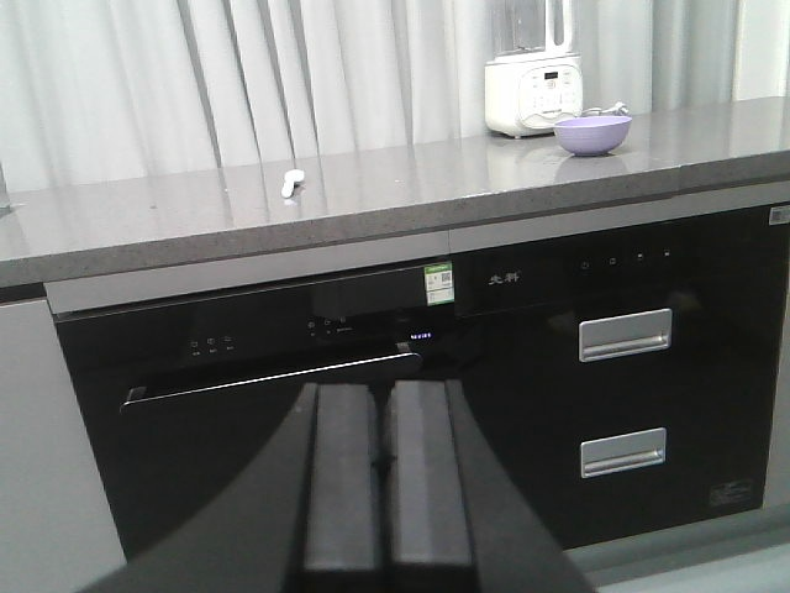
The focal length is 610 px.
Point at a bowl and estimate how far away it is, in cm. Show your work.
Position in the image: (591, 135)
Endpoints: (556, 135), (626, 135)
Size in pixels = 626 - 556 = 70 px
Physical size ~ 11.8 cm
Depth = focal length * physical size / size in pixels = 610 * 11.8 / 70 = 102.8 cm
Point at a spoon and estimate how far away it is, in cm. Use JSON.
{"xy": [293, 184], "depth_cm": 110.3}
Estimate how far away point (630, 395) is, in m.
1.091
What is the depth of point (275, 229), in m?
0.899
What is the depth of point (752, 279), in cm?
105.4
